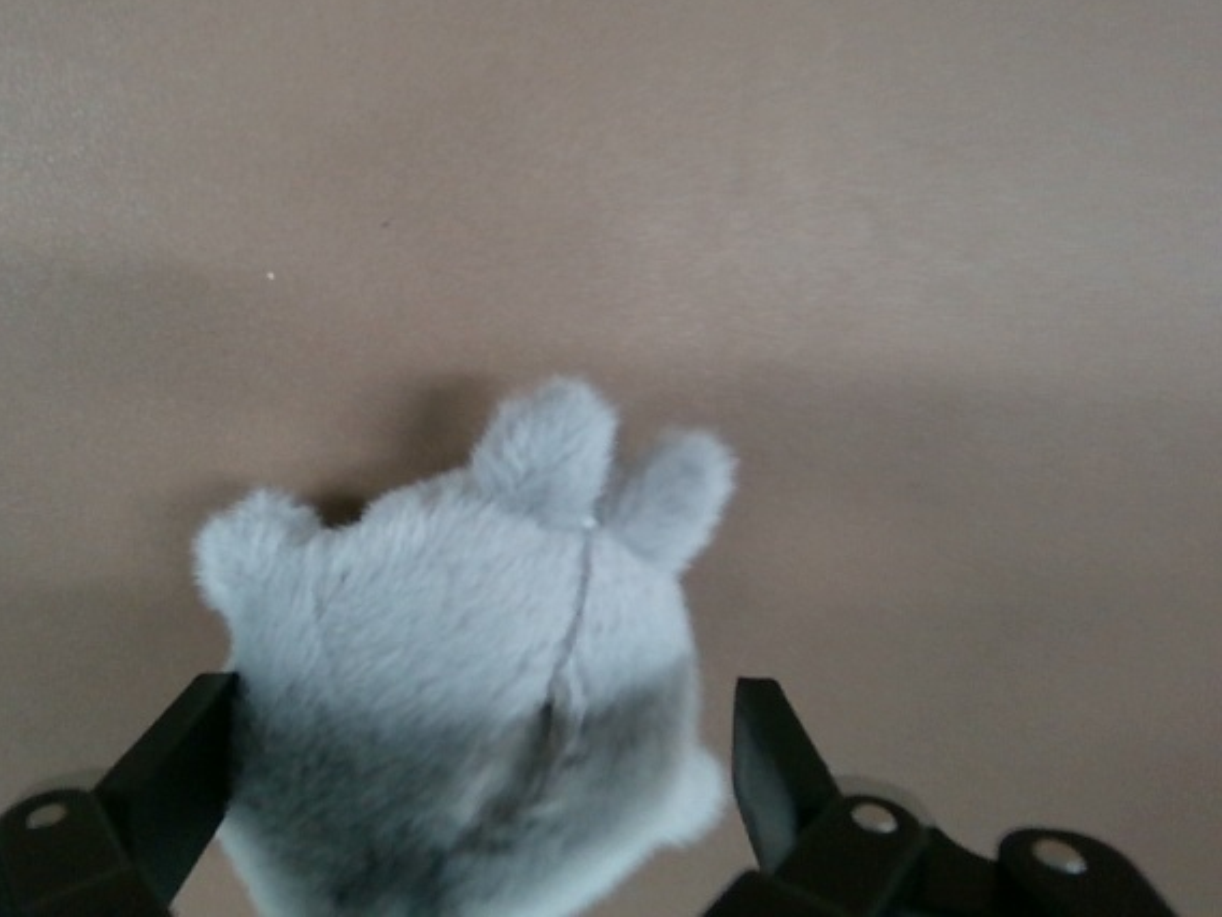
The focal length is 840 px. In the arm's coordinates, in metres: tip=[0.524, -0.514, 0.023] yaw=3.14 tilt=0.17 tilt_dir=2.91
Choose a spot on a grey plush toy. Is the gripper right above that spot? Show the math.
Grey plush toy: pixel (467, 711)
Going straight down, the gripper lands at: (487, 725)
Gap right in the image ≈ -0.006 m
Gap up in the image ≈ 0.019 m
Image right, in the arm's axes = (cos(yaw), sin(yaw)) = (cos(3.14), sin(3.14)) = (-1.000, 0.002)
Image up, in the arm's axes = (-sin(yaw), cos(yaw)) = (-0.002, -1.000)
Move = gap right × image right + gap up × image up = -0.006 × (-1.000, 0.002) + 0.019 × (-0.002, -1.000) = (0.006, -0.019) m
Target = tip + move = (0.524, -0.514) + (0.006, -0.019) = (0.530, -0.533) m
Distance to move = √(0.006² + (-0.019)²) = 0.01992 m
Lined up (within 0.02 m)? 0.01992 < 0.02, so yes
